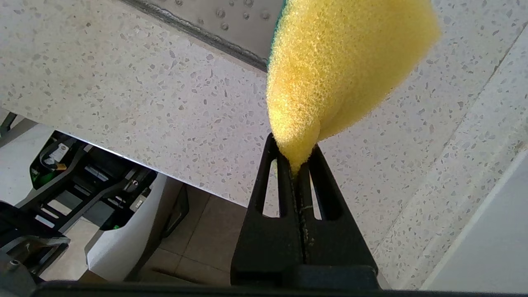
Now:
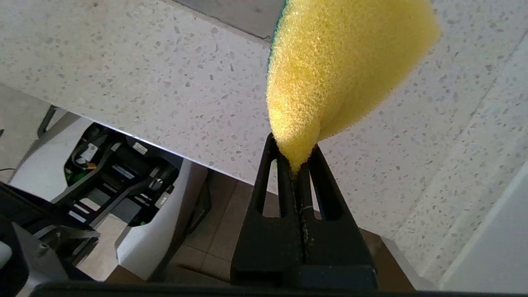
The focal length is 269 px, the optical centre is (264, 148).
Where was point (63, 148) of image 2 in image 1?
[30, 147]
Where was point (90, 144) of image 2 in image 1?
[60, 144]
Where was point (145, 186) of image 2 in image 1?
[120, 189]
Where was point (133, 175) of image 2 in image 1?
[107, 178]
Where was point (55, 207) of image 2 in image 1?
[20, 212]
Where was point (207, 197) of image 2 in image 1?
[184, 200]
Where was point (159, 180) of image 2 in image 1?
[134, 182]
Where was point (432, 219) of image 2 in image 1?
[407, 240]
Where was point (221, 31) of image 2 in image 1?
[216, 58]
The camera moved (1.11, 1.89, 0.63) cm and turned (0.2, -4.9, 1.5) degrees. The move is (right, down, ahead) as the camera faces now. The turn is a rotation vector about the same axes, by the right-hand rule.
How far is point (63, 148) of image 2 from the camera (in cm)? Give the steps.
Same point in image 1: (30, 147)
Lens distortion: small
Without the rotation = (30, 147) rotated by (-0.2, 4.9, -1.5) degrees = (68, 153)
Shift in x = 68 - 63 = 5 px, too small to triangulate
Depth by eye: about 88.2 cm
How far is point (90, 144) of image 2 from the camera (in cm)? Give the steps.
Same point in image 1: (60, 144)
Lens distortion: small
Without the rotation = (60, 144) rotated by (-0.2, 4.9, -1.5) degrees = (94, 150)
Shift in y = 150 - 144 = 6 px, too small to triangulate
Depth by eye: about 90.2 cm
